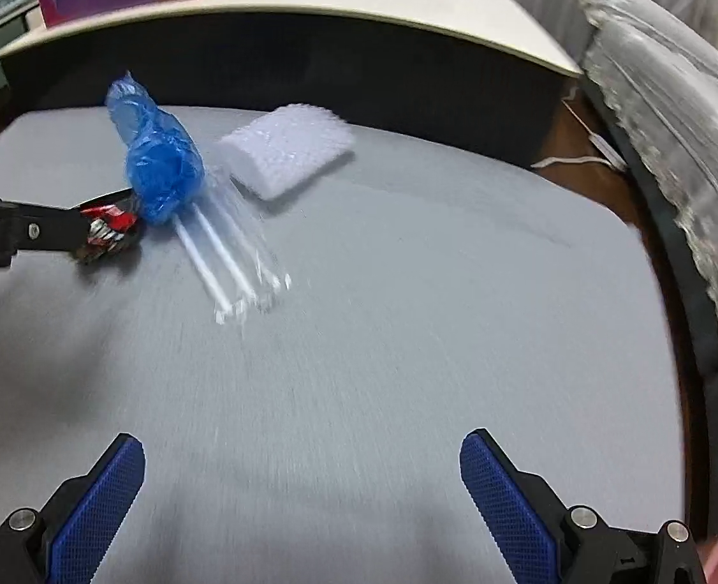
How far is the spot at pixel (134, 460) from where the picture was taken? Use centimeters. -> Looks like 9 centimeters.
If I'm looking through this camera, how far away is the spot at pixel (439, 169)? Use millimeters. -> The camera is 273 millimeters from the spot at pixel (439, 169).
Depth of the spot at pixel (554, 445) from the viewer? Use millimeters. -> I'd estimate 168 millimeters.
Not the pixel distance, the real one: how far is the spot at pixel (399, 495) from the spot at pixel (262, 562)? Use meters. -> Around 0.06 meters.
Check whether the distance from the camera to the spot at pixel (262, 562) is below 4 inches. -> No.
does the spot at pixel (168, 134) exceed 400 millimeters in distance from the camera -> No.
